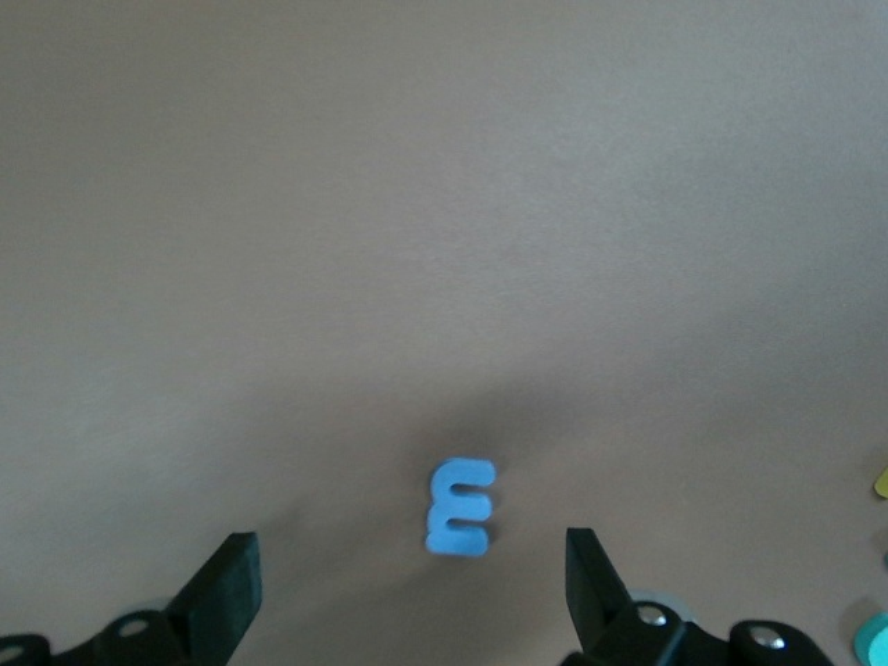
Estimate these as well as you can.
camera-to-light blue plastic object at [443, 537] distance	0.209 m
